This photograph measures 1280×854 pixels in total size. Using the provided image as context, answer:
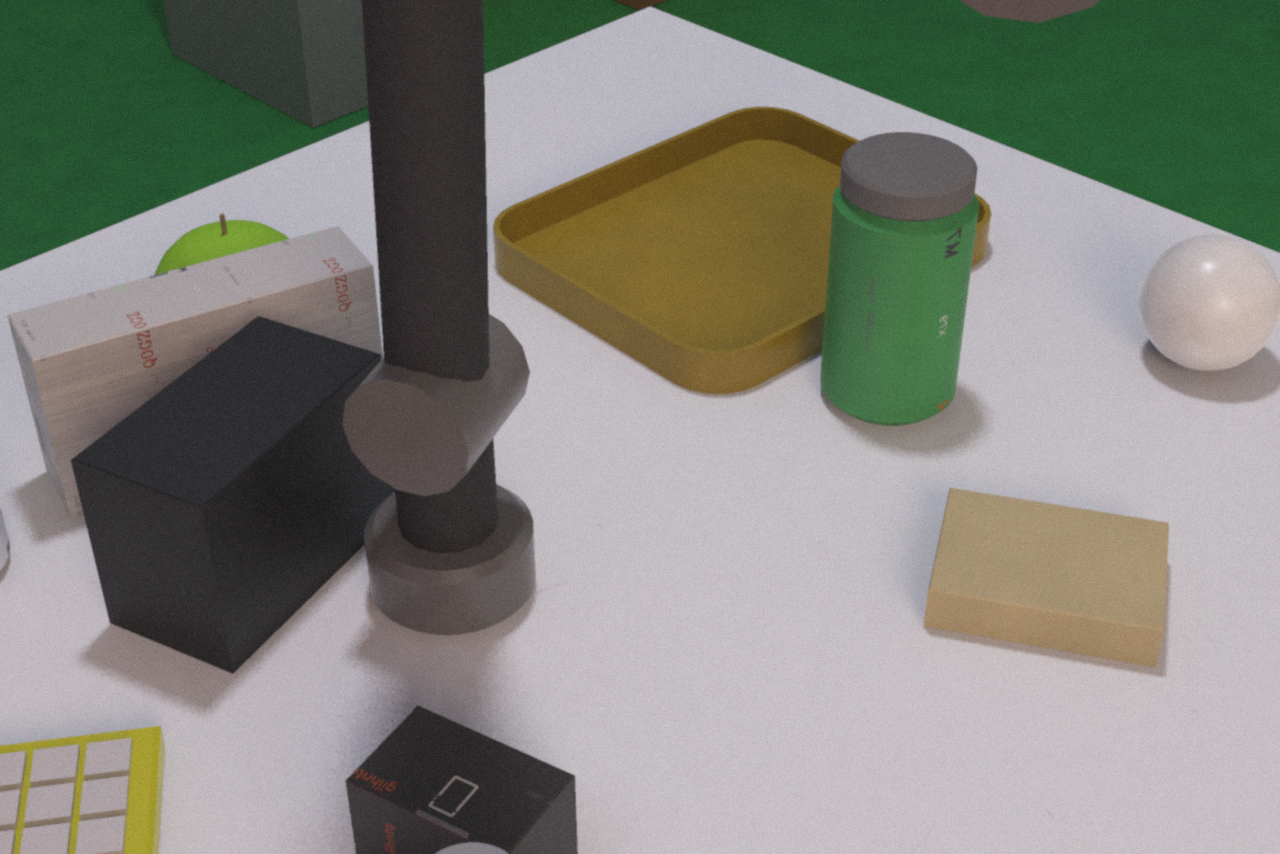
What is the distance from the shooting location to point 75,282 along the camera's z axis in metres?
0.95

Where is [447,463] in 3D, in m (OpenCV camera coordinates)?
(-0.073, 0.014, 0.672)

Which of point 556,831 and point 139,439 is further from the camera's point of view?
point 139,439

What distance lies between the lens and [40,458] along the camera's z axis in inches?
32.45

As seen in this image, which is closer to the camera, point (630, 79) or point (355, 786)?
point (355, 786)

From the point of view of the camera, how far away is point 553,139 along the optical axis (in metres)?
1.08

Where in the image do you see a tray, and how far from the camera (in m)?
(695, 248), 0.972 m

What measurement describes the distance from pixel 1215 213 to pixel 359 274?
5.902 ft

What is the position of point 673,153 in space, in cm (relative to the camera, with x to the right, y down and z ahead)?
(2.0, -16.0, 103.8)

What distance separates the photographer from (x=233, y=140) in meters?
2.52

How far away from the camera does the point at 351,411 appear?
0.67m

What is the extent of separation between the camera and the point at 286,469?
701 millimetres

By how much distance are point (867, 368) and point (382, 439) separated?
9.92 inches

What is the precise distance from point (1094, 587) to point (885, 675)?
3.68 inches

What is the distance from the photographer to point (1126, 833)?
642 millimetres

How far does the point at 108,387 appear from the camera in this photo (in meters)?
0.76

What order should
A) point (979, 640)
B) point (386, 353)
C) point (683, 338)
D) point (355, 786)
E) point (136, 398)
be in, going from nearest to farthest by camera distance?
point (355, 786) < point (386, 353) < point (979, 640) < point (136, 398) < point (683, 338)

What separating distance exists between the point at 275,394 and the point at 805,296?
324mm
